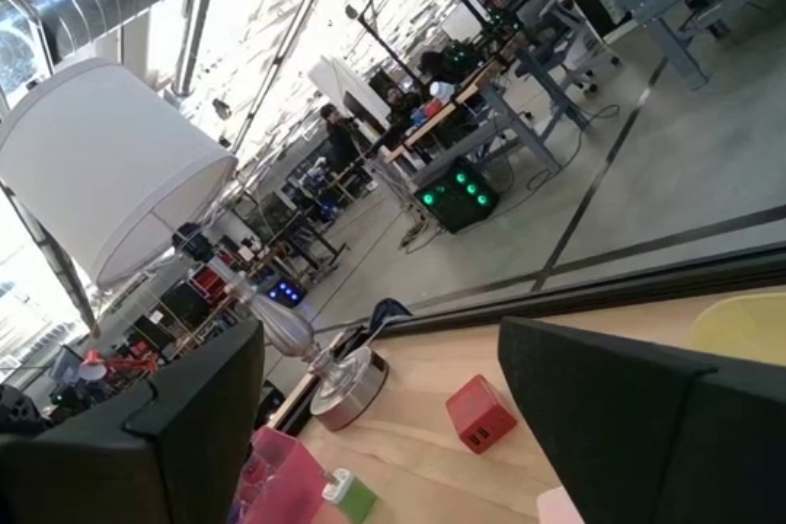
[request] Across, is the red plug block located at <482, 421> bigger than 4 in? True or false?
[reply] False.
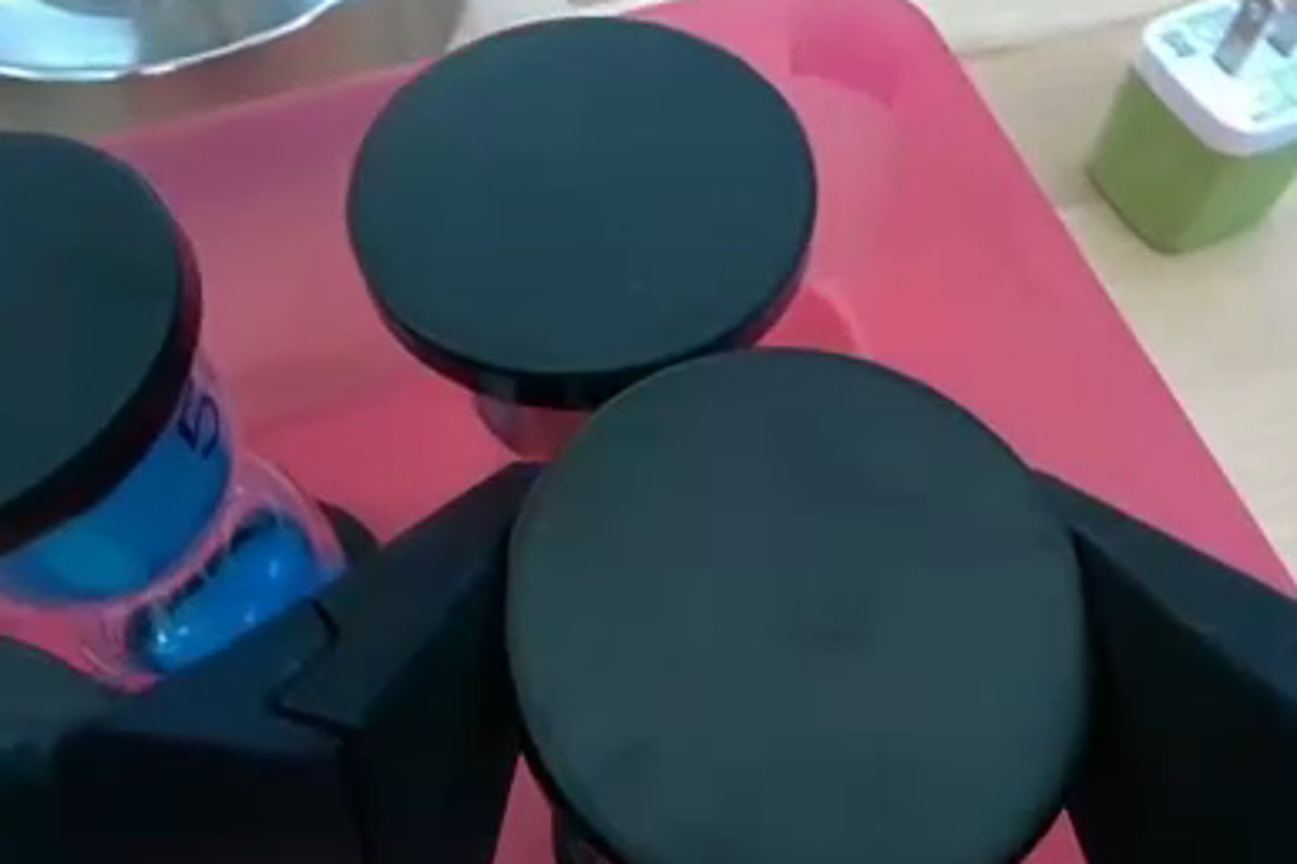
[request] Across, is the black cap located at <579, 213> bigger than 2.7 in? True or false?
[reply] False.
